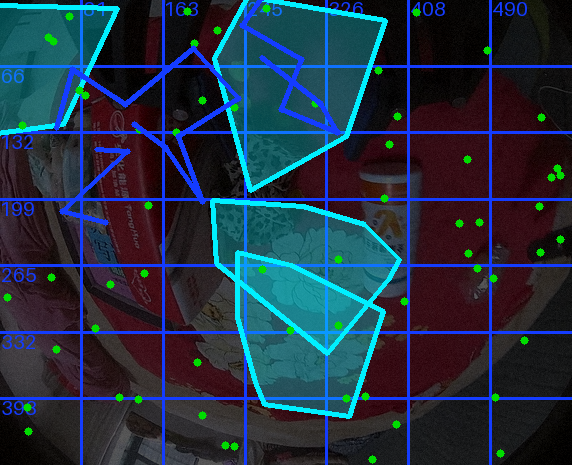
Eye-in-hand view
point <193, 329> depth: 0.294 m
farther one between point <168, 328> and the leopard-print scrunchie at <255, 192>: point <168, 328>
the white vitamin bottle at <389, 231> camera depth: 0.145 m
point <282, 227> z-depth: 0.176 m
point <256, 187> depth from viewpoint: 0.154 m
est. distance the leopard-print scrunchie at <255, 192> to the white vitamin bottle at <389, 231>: 0.101 m
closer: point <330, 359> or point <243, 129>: point <243, 129>
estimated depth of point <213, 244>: 0.177 m
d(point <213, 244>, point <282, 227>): 0.061 m
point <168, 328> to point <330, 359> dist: 0.250 m
